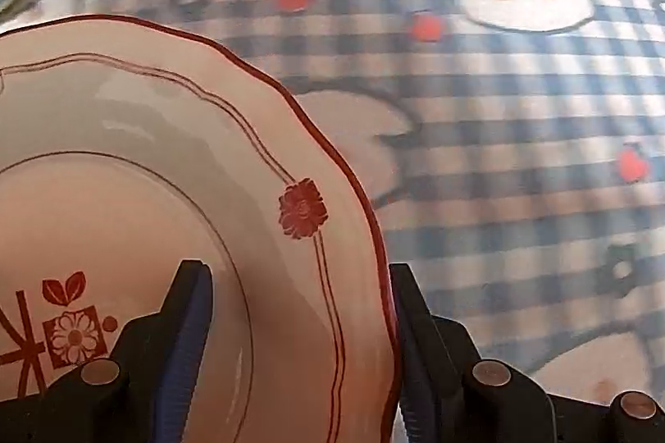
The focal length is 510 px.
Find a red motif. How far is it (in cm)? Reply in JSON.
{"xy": [302, 207], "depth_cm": 11.4}
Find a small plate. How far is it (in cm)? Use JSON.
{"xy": [88, 154], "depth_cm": 14.5}
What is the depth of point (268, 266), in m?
0.12
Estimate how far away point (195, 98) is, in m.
0.13
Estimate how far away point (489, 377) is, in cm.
7.4
